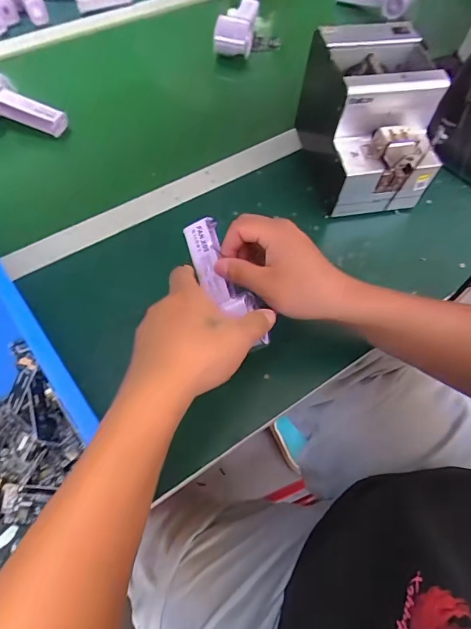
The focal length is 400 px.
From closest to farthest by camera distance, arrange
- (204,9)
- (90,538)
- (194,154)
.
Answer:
1. (90,538)
2. (204,9)
3. (194,154)

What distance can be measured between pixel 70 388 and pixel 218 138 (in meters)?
1.03

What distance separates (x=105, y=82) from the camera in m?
0.94

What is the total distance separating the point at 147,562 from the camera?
0.58 m

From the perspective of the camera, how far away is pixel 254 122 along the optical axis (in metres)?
1.11

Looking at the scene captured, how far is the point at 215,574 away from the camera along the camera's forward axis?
0.52m

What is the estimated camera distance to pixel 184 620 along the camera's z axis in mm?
499

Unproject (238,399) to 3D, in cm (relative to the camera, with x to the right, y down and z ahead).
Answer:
(0.3, 9.7, 46.1)

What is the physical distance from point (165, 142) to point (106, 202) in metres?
0.28

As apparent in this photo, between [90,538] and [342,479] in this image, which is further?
[342,479]

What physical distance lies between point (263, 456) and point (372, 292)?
1.095 ft

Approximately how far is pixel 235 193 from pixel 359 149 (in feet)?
0.55

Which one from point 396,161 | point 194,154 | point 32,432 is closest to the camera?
point 32,432

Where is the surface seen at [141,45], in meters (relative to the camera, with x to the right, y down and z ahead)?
(-0.195, -0.557, 0.838)

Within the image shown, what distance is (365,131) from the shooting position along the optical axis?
488 millimetres

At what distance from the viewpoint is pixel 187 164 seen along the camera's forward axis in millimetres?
1268

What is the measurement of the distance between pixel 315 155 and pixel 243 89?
549 millimetres

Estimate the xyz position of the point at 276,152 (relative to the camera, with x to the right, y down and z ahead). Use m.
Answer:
(0.061, -0.241, 0.603)

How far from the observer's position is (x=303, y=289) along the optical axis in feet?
1.21

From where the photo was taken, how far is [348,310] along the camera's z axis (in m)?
0.38

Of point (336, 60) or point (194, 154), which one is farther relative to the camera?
point (194, 154)

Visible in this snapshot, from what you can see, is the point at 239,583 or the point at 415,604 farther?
the point at 239,583

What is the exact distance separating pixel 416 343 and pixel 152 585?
48.3 centimetres
